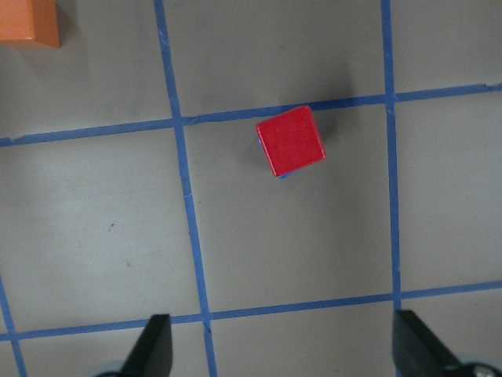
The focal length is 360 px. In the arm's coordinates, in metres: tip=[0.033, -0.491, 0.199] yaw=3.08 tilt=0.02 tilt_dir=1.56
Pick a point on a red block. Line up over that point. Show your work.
Red block: at (290, 141)
Spot straight below the gripper: (264, 218)
Error right in the picture ≈ 0.022 m
Error up in the picture ≈ 0.078 m
Picture right, in the arm's axes = (cos(yaw), sin(yaw)) = (cos(3.08), sin(3.08)) = (-0.998, 0.062)
Picture up, in the arm's axes = (-sin(yaw), cos(yaw)) = (-0.062, -0.998)
Move = error right × picture right + error up × picture up = 0.022 × (-0.998, 0.062) + 0.078 × (-0.062, -0.998) = (-0.027, -0.076) m
Target = tip + move = (0.033, -0.491) + (-0.027, -0.076) = (0.006, -0.567) m
Distance to move = √((-0.027)² + (-0.076)²) = 0.081 m
Lined up before moving (within 0.02 m)? 0.081 ≥ 0.02, so no
